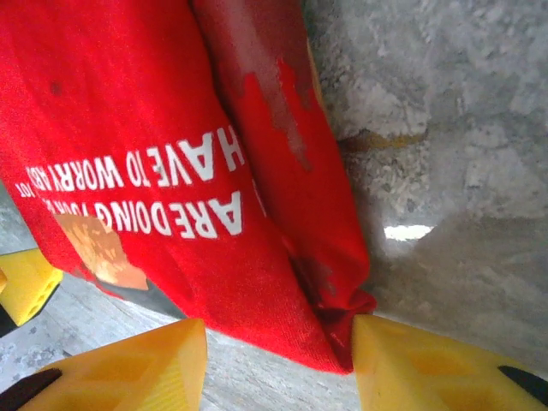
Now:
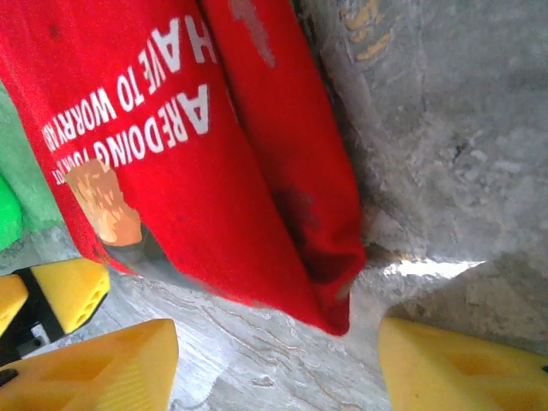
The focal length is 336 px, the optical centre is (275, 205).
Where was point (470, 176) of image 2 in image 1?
[491, 20]
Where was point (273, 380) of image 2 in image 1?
hidden
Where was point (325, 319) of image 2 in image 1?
moved
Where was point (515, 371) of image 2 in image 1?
on the gripper
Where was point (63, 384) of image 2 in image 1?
on the gripper
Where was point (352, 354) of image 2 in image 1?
hidden
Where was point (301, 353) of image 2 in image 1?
hidden
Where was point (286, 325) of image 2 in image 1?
hidden
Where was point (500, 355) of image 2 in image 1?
on the gripper
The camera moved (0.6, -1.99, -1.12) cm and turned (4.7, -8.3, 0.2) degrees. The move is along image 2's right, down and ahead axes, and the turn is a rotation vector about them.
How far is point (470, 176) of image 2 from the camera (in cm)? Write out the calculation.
Match in image 1: (491, 20)
Lens distortion: small
Without the rotation = (491, 20) rotated by (-4.7, 8.3, -0.2) degrees = (555, 36)
Shift in y = 36 - 176 = -140 px
Pixels from centre = 36 - 205 = -169 px
Depth = (focal length * move down - pixels from centre * move ahead) / shift = (336 * (-1.99) - (-169) * (-1.12)) / (-140) = (-668.64 - 189.28) / (-140) = -857.92 / (-140) = 6.1 cm
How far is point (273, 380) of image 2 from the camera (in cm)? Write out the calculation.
Match in image 1: hidden, so can't triangulate
Depth ~ 16.1 cm
